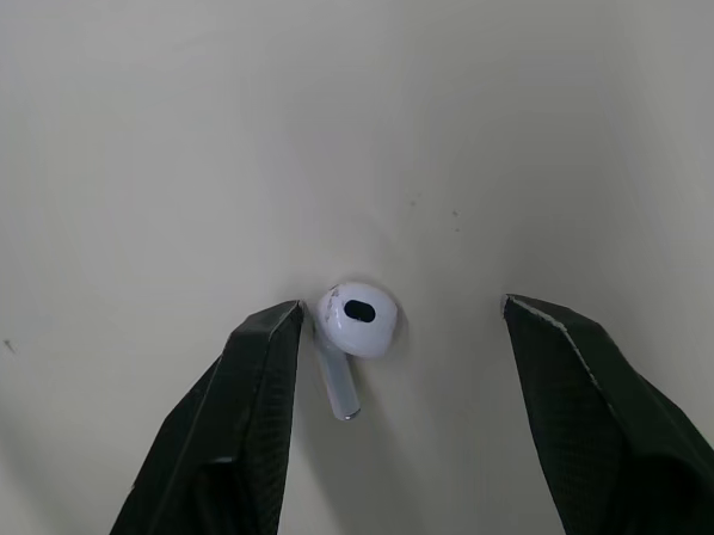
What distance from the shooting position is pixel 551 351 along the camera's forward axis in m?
0.079

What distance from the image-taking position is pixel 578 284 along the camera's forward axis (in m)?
0.098

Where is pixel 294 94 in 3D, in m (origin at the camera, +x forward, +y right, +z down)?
(0.093, -0.012, -0.034)

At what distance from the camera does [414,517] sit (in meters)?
0.108

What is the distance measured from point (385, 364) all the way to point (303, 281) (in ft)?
0.084

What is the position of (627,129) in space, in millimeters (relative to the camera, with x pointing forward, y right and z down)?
(92, 54, -28)

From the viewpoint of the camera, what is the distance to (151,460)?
64mm

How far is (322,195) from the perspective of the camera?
97mm

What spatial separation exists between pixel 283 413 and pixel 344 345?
0.019 meters

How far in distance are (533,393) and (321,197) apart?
0.185 ft

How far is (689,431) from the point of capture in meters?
0.062

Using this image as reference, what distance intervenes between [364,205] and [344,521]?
7.3 cm

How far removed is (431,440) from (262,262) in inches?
2.16

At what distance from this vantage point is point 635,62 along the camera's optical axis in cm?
8.9

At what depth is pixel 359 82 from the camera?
92 millimetres

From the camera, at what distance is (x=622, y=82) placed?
3.55 inches

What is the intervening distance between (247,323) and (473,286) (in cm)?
4.7

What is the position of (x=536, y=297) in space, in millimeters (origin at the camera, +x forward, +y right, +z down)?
(99, 38, 7)

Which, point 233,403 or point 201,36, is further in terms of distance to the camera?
point 201,36

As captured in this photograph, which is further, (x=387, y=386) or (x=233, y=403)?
(x=387, y=386)

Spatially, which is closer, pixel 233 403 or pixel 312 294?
pixel 233 403
